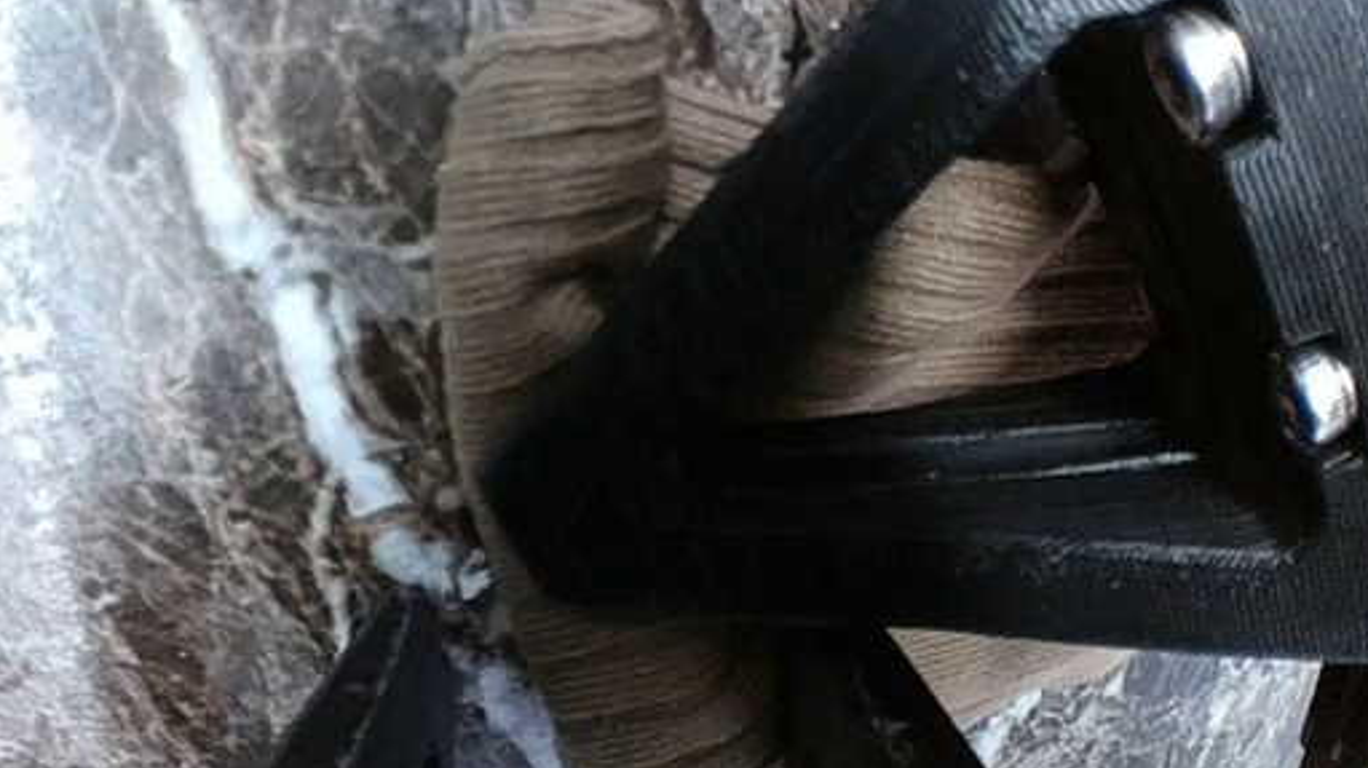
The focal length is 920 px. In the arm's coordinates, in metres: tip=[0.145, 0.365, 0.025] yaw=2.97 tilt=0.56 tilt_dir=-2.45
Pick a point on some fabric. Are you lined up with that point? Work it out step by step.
Fabric: at (584, 151)
Spot straight below the gripper: (619, 639)
Gap right in the picture ~ -0.001 m
Gap up in the picture ~ 0.043 m
Picture right, in the arm's axes = (cos(yaw), sin(yaw)) = (cos(2.97), sin(2.97)) = (-0.985, 0.171)
Picture up, in the arm's axes = (-sin(yaw), cos(yaw)) = (-0.171, -0.985)
Move = gap right * picture right + gap up * picture up = -0.001 * (-0.985, 0.171) + 0.043 * (-0.171, -0.985) = (-0.006, -0.043) m
Goal = tip + move = (0.145, 0.365) + (-0.006, -0.043) = (0.139, 0.322) m
Length of the move = sqrt((-0.006)**2 + (-0.043)**2) = 0.043 m
Lined up (within 0.02 m)? 0.043 >= 0.02, so no
